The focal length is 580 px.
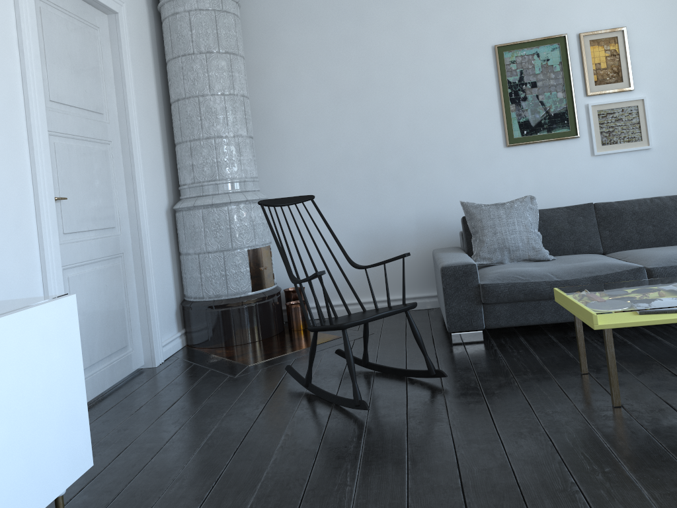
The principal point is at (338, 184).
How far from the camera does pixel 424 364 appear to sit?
321 centimetres

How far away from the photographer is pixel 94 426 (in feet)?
9.22

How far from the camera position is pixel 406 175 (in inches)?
185

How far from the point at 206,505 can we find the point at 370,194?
3049 millimetres

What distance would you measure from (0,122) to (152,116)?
1.67 metres

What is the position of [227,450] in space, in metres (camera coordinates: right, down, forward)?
(-0.45, 1.08, 2.36)

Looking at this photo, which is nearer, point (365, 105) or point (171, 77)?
point (171, 77)

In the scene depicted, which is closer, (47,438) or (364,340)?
(47,438)

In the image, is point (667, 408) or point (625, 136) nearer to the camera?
point (667, 408)

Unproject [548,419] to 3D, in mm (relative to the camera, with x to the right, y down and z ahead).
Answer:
(831, 928, 2306)

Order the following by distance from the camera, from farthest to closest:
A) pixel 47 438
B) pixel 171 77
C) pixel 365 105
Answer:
pixel 365 105
pixel 171 77
pixel 47 438

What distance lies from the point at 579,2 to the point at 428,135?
1566mm

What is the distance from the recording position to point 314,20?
481 centimetres

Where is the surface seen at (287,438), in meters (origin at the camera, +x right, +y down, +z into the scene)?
(-0.21, 1.05, 2.42)

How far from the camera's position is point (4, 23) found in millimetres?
2740

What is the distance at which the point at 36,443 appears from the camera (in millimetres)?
1785

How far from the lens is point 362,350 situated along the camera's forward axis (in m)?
3.65

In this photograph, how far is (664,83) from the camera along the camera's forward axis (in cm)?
449

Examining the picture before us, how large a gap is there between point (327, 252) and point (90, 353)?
2049mm

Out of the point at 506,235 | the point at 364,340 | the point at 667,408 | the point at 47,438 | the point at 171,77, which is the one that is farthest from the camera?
the point at 171,77

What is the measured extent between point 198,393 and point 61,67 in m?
1.96

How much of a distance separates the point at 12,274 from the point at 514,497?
222 centimetres

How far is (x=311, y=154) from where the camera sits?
15.7ft
